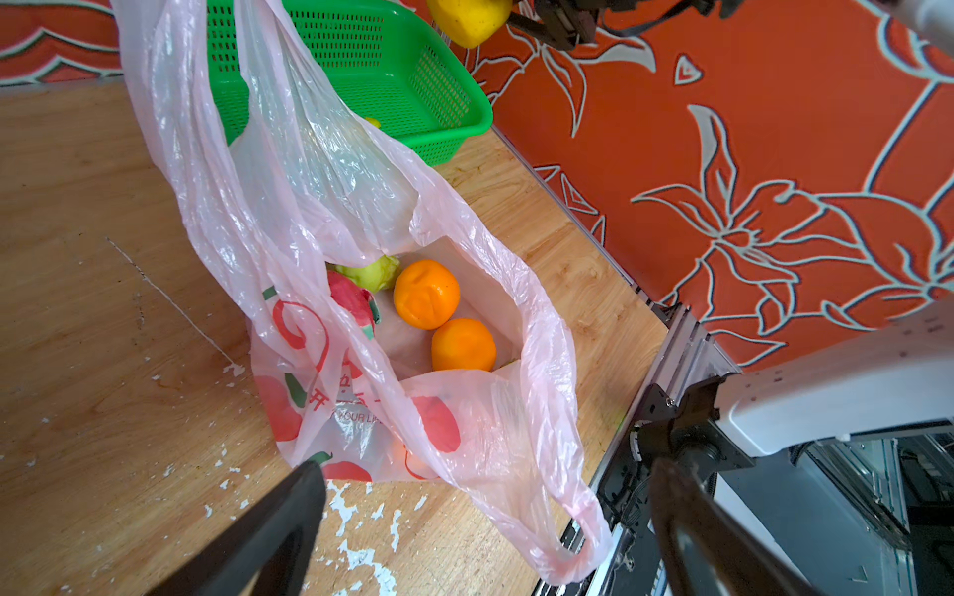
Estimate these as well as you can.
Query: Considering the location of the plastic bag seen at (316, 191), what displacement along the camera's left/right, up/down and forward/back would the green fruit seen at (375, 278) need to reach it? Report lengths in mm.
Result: left: 11 millimetres / up: 60 millimetres / back: 114 millimetres
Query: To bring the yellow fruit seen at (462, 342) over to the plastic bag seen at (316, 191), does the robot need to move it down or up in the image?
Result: up
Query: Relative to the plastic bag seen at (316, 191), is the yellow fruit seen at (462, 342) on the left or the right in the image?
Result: right
